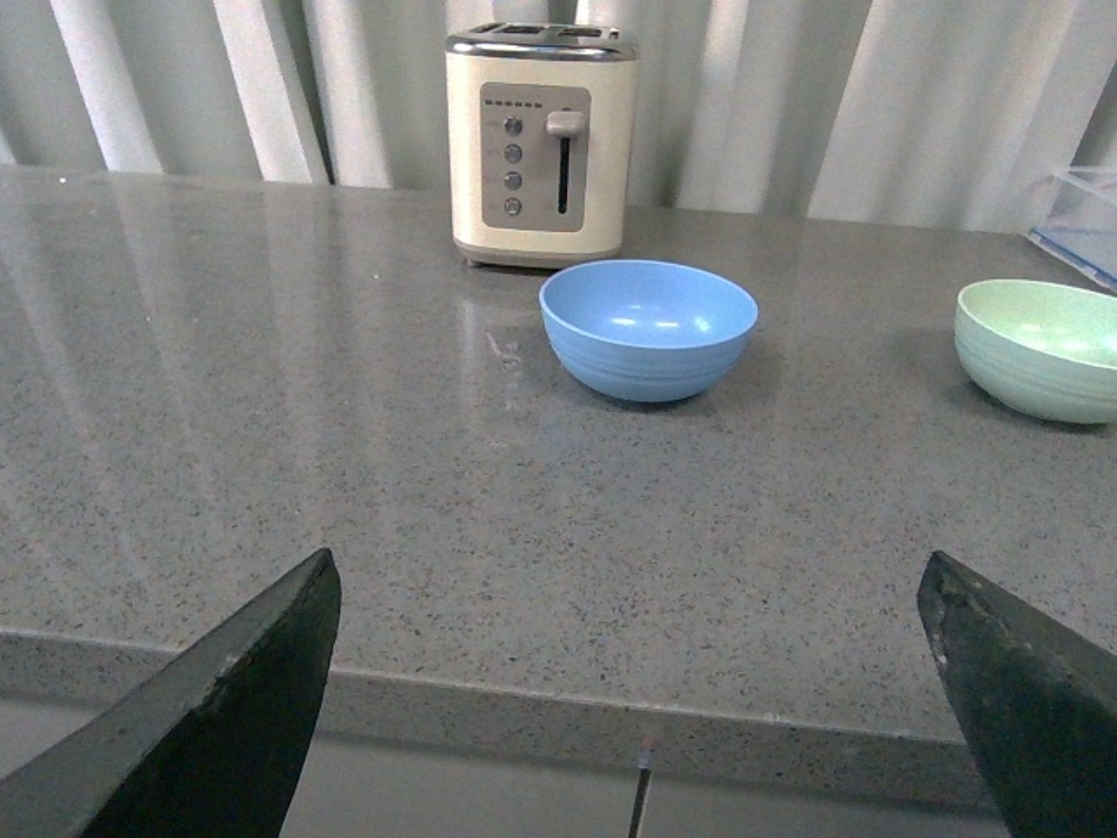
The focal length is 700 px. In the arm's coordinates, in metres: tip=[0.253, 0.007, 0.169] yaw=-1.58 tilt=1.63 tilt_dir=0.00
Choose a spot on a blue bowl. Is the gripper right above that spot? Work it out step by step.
Blue bowl: pixel (646, 330)
Going straight down, the gripper lands: below the image
Error right in the image ≈ 0.055 m
Error up in the image ≈ 0.390 m
Image right, in the arm's axes = (cos(yaw), sin(yaw)) = (cos(-1.58), sin(-1.58)) = (-0.009, -1.000)
Image up, in the arm's axes = (-sin(yaw), cos(yaw)) = (1.000, -0.009)
Move = error right * image right + error up * image up = 0.055 * (-0.009, -1.000) + 0.390 * (1.000, -0.009) = (0.390, -0.059) m
Goal = tip + move = (0.253, 0.007) + (0.390, -0.059) = (0.643, -0.052) m
Length of the move = sqrt(0.390^2 + (-0.059)^2) = 0.394 m
Lined up (within 0.02 m)? 0.394 >= 0.02, so no
